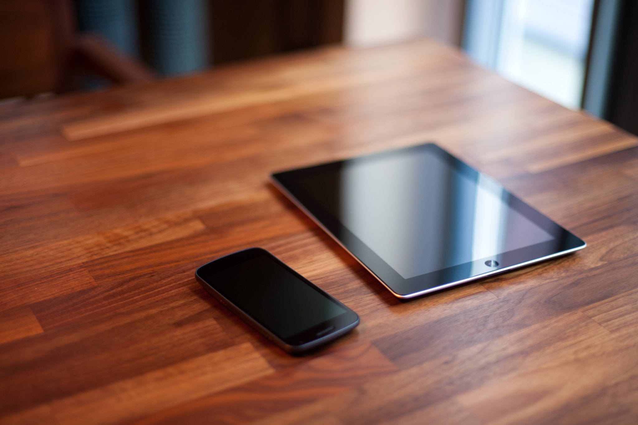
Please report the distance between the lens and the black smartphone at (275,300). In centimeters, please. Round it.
73 centimeters.
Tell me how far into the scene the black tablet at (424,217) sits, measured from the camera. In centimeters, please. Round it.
Looks like 83 centimeters.
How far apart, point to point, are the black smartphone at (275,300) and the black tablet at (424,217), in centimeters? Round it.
Somewhere around 18 centimeters.
